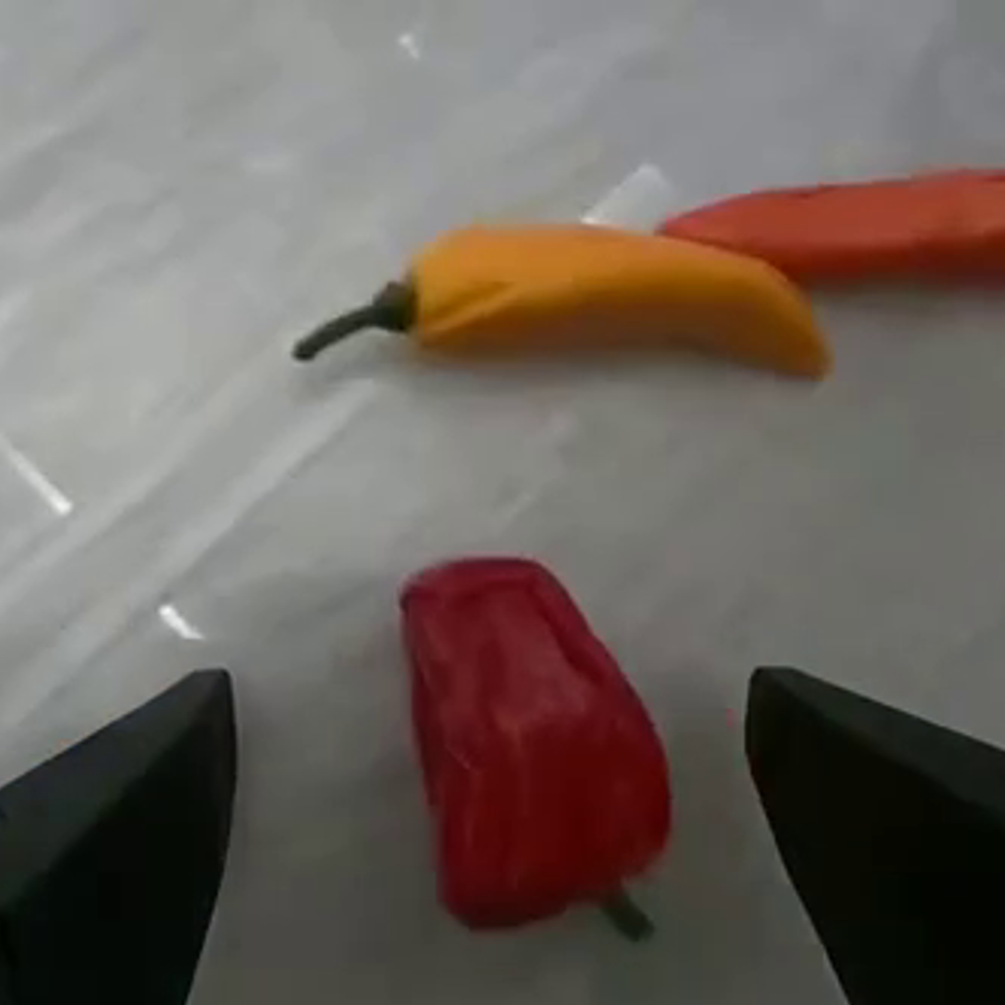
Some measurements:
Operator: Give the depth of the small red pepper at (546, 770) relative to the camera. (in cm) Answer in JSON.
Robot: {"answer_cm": 9.1}
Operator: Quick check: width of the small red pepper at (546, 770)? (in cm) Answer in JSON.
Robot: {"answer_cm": 2.2}
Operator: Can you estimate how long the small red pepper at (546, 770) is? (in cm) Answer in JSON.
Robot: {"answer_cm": 3.4}
